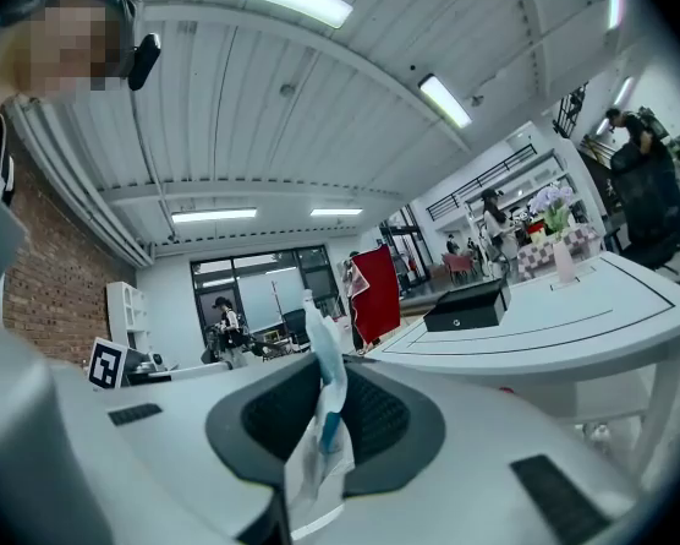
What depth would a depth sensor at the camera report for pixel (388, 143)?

2.47 m

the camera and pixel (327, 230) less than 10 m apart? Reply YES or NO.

YES

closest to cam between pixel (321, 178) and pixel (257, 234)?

pixel (321, 178)

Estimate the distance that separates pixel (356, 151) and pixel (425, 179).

2.34 m

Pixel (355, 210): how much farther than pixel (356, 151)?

1.20 m

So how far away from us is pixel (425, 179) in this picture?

3.92 m

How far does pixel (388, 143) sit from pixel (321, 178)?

1.23 m

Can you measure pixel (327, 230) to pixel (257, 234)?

2.05 m

